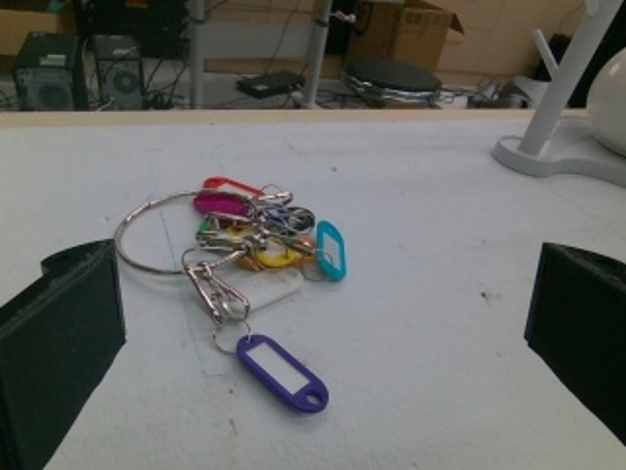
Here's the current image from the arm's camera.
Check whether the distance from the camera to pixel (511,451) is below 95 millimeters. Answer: No.
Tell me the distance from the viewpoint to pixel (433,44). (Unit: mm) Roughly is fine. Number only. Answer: 2393
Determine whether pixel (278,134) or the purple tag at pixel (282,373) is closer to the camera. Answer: purple tag at pixel (282,373)
